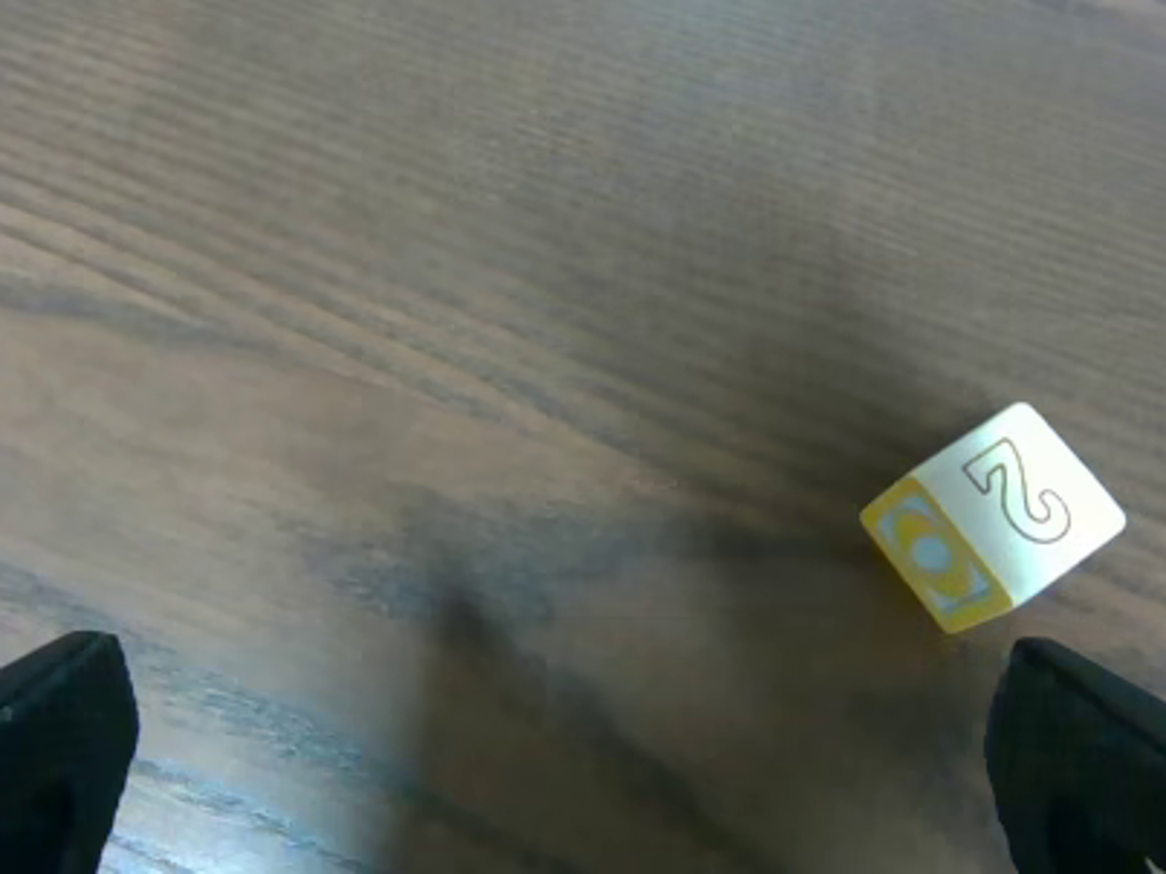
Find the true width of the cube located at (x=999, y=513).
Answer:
40 millimeters
